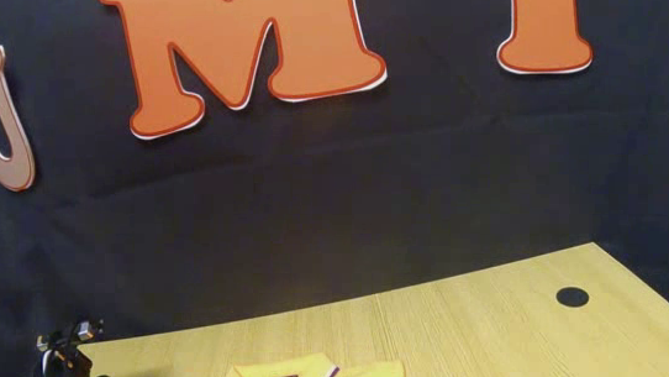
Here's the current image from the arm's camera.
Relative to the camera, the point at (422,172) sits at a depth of 0.55 m.
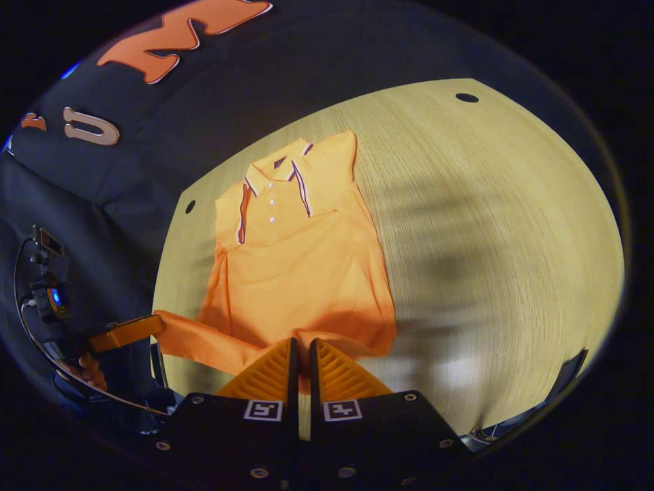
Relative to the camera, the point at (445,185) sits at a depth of 0.25 m.
